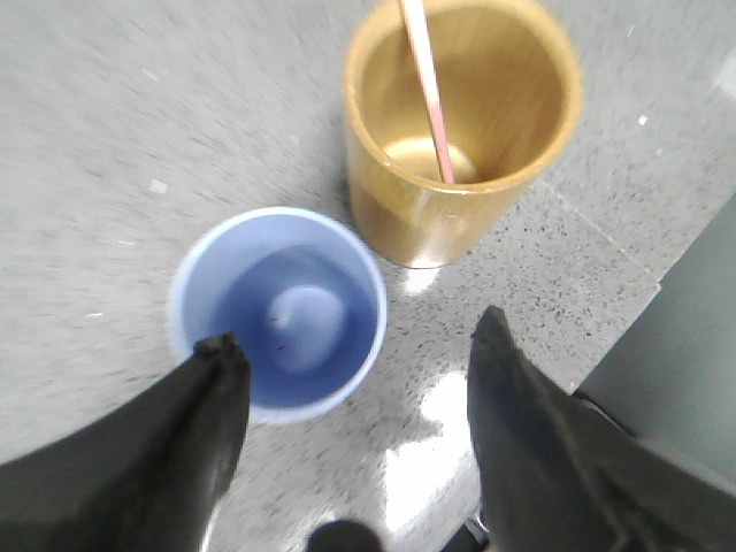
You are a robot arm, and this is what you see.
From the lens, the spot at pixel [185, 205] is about 0.325 m away.
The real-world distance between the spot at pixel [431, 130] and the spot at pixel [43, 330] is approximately 0.235 m.
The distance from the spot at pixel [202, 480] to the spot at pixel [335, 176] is 0.250 m.
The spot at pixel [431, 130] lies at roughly 0.238 m from the camera.
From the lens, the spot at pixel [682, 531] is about 0.061 m away.
